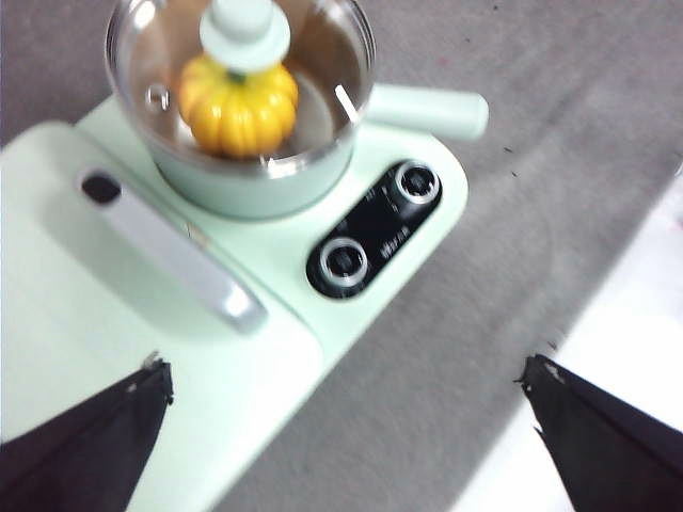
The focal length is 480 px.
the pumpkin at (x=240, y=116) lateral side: Left
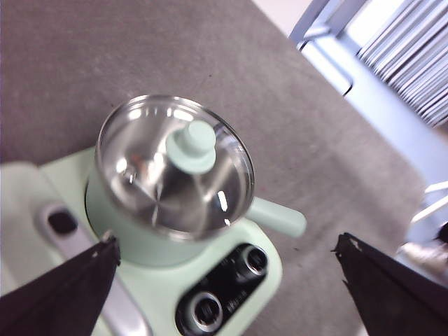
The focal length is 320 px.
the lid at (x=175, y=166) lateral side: Left
